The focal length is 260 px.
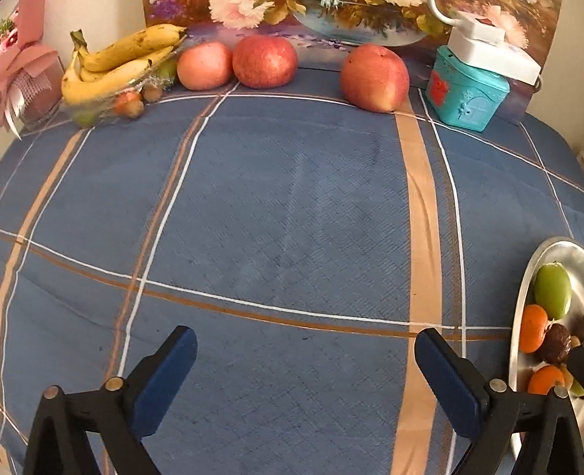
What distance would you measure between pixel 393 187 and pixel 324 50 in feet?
0.752

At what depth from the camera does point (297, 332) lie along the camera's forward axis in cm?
15.8

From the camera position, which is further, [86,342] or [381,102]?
[381,102]

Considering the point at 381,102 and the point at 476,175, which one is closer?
the point at 476,175

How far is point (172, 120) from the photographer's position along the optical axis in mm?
259

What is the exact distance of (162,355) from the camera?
0.077 meters

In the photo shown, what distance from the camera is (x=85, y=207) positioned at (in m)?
0.210

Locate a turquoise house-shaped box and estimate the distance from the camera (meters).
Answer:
(465,95), 0.212 meters

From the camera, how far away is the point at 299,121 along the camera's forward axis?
245 millimetres

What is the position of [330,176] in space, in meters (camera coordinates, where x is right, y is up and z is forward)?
(0.031, 0.050, 0.210)

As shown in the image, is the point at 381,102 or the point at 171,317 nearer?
the point at 171,317

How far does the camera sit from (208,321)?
16.2 cm

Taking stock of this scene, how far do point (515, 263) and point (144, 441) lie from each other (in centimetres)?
32.9

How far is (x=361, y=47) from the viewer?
0.220 m

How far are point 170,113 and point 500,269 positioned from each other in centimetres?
37.8

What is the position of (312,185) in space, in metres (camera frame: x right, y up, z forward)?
(0.016, 0.041, 0.207)

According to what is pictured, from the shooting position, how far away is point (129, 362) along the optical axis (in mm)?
146

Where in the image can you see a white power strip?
(491, 52)

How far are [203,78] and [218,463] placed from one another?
0.375 meters
